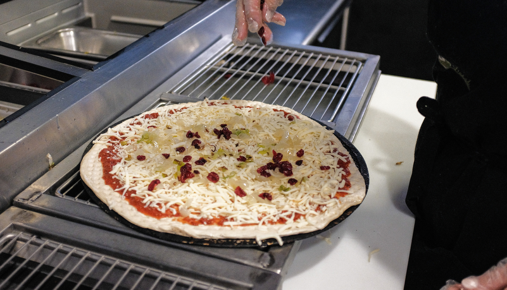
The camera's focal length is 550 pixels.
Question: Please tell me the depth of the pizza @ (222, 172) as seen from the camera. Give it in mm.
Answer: I'd say 830mm.

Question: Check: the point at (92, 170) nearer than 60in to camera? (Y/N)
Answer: Y

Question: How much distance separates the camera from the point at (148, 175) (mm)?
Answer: It's 817mm away.

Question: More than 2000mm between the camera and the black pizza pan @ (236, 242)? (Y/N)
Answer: N

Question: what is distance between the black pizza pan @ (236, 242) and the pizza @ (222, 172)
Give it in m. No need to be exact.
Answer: Best guess: 0.15m.

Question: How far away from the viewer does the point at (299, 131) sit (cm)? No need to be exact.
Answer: About 90cm.

